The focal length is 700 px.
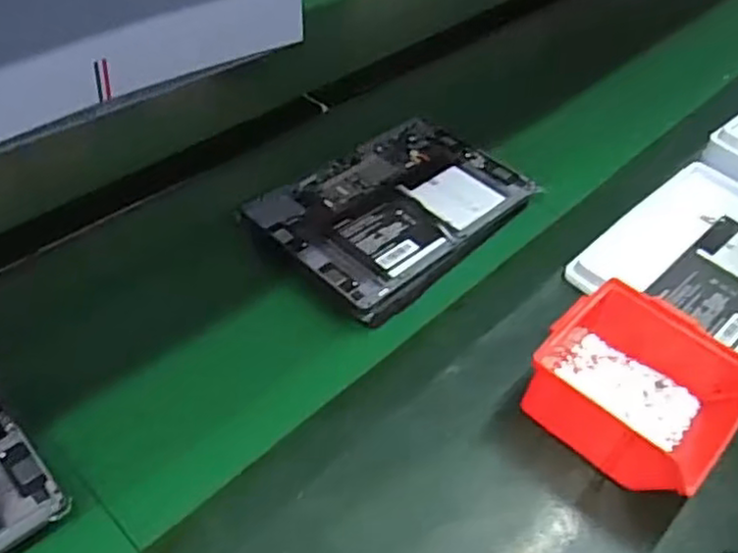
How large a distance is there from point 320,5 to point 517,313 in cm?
82.3

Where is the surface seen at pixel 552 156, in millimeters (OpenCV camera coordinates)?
(223, -147, 850)

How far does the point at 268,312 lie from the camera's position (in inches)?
23.55

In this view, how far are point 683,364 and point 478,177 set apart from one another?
280 mm

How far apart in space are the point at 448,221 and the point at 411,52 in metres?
0.42

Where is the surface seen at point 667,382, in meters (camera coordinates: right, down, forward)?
(0.239, 0.085, 0.559)

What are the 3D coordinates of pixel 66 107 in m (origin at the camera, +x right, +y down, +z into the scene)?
(-0.252, -0.141, 0.579)

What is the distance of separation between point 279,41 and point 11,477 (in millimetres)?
488

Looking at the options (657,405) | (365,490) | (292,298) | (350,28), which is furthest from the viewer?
(350,28)

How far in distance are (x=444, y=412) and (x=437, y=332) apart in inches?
3.13

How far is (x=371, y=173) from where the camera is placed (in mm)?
718

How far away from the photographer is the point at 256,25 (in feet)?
2.25

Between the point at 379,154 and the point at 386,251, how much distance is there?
153 millimetres

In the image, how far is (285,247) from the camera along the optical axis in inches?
24.64

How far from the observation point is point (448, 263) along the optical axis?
0.64 metres

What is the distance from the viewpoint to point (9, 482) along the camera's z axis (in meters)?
0.45

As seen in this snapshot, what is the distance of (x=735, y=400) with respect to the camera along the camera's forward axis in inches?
20.57

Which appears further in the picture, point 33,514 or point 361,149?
point 361,149

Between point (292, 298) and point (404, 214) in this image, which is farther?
point (404, 214)

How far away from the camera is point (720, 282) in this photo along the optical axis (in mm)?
649

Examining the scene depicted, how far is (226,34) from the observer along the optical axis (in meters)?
0.66

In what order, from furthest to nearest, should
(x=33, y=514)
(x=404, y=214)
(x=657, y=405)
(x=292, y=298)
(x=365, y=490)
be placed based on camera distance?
(x=404, y=214), (x=292, y=298), (x=657, y=405), (x=365, y=490), (x=33, y=514)

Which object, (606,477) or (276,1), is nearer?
(606,477)
